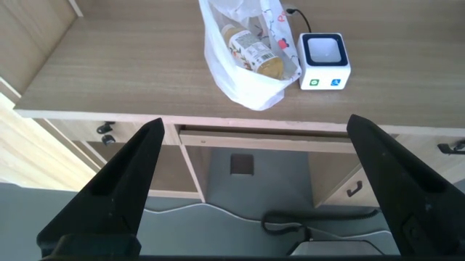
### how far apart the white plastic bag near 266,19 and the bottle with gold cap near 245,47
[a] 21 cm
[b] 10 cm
[b] 10 cm

